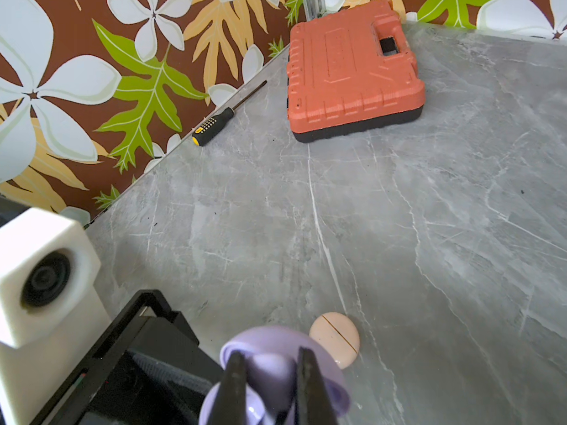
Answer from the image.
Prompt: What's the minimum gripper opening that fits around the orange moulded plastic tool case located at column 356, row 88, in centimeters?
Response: I'd estimate 18.6 cm.

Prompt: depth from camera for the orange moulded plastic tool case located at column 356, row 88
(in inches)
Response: That's 17.4 in.

